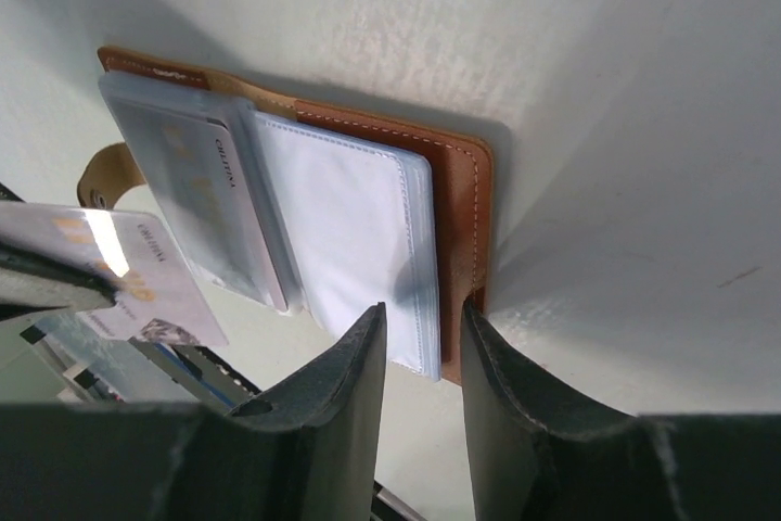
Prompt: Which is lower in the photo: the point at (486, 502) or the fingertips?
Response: In the photo, the point at (486, 502) appears lower than the fingertips.

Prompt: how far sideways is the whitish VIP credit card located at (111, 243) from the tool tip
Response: Should be 0.10 meters to the left.

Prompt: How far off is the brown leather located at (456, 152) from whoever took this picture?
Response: I'd say 0.11 meters.

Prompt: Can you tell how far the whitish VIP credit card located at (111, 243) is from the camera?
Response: It's 0.14 meters away.

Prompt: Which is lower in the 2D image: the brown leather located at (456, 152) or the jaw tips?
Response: The jaw tips are lower in the 2D image.

